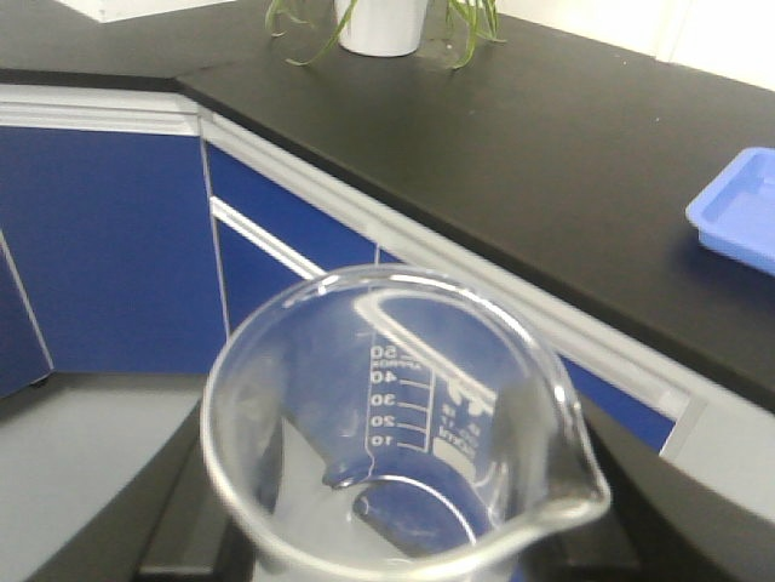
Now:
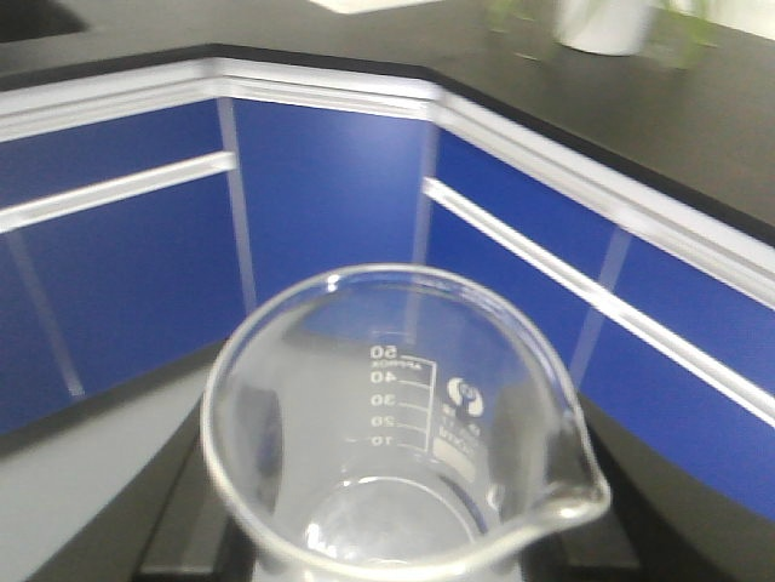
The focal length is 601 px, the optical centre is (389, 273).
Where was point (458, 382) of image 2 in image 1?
moved
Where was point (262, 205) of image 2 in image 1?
[30, 240]
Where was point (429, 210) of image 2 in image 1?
[217, 230]
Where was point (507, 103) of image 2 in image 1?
[255, 118]
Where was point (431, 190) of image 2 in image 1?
[216, 210]
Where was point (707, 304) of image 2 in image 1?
hidden
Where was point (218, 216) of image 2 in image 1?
out of view
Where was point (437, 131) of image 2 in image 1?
[206, 147]
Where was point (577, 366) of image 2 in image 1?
hidden
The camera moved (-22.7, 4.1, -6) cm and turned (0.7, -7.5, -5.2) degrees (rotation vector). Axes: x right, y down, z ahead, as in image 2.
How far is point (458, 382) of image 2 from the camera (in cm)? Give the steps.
In image 1: it moved, so can't triangulate
Depth by eye: about 12.2 cm
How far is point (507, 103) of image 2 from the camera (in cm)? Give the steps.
In image 1: (255, 118)
Lens distortion: small
With the camera's turn undone = (255, 118) rotated by (-0.7, 7.5, 5.2) degrees = (350, 121)
Disparity in x = 350 - 507 = -157 px
Pixels from centre = 350 - 389 = -39 px
Depth = (focal length * move right - pixels from centre * move ahead) / disparity = (601 * (-22.7) - (-39) * (-6)) / (-157) = (-13642.7 - 234) / (-157) = -13876.7 / (-157) = 88.4 cm
